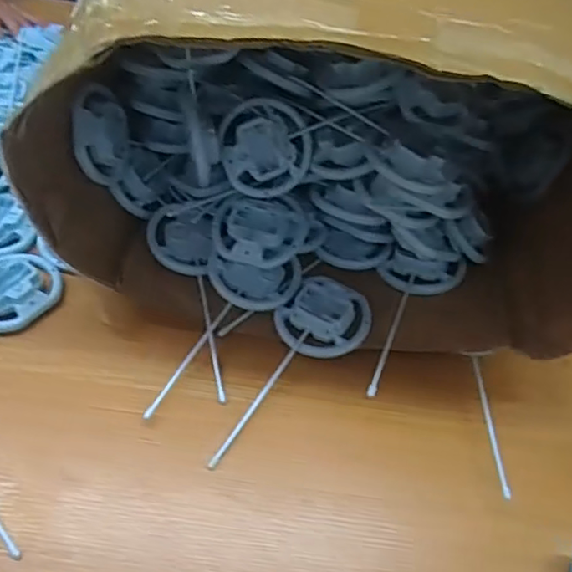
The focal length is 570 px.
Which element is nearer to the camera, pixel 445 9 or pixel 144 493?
pixel 445 9

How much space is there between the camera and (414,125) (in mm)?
601

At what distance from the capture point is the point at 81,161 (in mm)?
591

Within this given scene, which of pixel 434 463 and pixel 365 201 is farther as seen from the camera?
pixel 365 201

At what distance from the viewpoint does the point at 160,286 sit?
2.194 feet

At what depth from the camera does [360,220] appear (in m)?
0.66

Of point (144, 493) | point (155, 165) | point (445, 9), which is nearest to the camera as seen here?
point (445, 9)

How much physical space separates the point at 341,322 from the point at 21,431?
336 mm

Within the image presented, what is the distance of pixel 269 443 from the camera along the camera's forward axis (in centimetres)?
55.6

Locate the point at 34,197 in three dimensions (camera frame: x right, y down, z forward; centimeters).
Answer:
(-23.5, -8.2, 53.4)

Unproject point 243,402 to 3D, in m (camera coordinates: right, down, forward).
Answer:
(-0.043, 0.117, 0.576)

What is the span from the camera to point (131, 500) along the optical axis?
0.51 meters

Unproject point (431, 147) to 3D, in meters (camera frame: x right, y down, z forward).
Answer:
(0.145, -0.138, 0.570)

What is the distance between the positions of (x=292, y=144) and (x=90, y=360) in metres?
0.32

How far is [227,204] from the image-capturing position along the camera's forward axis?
658 mm

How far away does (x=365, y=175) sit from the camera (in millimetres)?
612

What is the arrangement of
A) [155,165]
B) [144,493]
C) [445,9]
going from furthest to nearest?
1. [155,165]
2. [144,493]
3. [445,9]

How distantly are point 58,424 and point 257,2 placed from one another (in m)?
0.42

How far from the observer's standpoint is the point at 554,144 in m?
0.67

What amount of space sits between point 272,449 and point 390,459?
0.387 feet

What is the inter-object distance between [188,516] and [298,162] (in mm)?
376

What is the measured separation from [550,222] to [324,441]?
36.6cm
